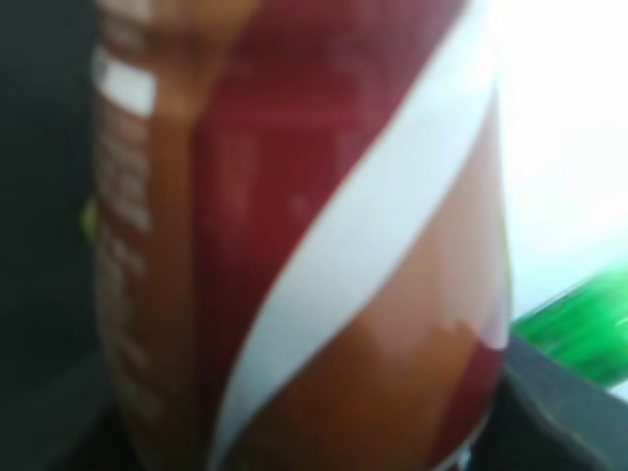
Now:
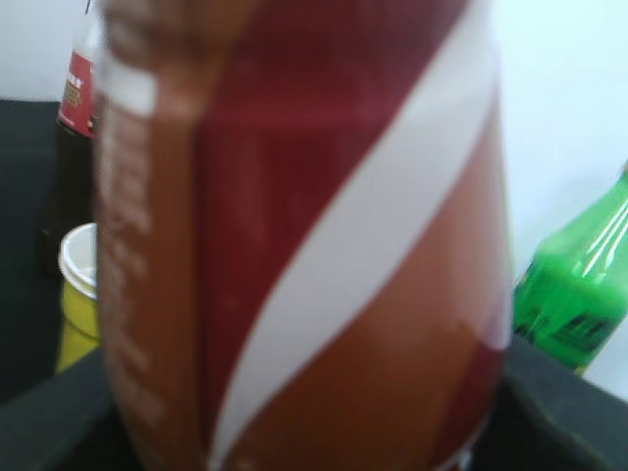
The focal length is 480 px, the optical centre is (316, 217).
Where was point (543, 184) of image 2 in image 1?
[585, 229]
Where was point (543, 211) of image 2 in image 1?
[572, 254]
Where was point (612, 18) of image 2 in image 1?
out of view
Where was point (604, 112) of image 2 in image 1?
out of view
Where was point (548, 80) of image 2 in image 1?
out of view
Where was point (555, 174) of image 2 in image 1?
[602, 225]
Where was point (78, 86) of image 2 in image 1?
out of view
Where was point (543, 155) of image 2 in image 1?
[599, 202]
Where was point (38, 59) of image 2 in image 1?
out of view
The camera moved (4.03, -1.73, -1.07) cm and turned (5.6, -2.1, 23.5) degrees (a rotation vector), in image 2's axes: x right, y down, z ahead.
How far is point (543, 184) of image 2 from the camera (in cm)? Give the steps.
Match in image 1: (585, 229)
Lens distortion: small
Corrected for the turn = (585, 229) rotated by (-5.6, 2.1, -23.5) degrees = (599, 161)
Disparity in x = 599 - 543 = 56 px
Pixels from centre = 599 - 316 = 283 px
Depth = (focal length * move right - pixels from centre * move ahead) / disparity = (480 * 4.03 - 283 * (-1.07)) / 56 = (1934.4 - (-302.81)) / 56 = 2237.21 / 56 = 40.0 cm
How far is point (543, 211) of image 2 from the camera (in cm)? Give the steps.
Match in image 1: (572, 254)
Lens distortion: small
Corrected for the turn = (572, 254) rotated by (-5.6, 2.1, -23.5) degrees = (598, 190)
Disparity in x = 598 - 543 = 55 px
Pixels from centre = 598 - 316 = 282 px
Depth = (focal length * move right - pixels from centre * move ahead) / disparity = (480 * 4.03 - 282 * (-1.07)) / 55 = (1934.4 - (-301.74)) / 55 = 2236.14 / 55 = 40.7 cm
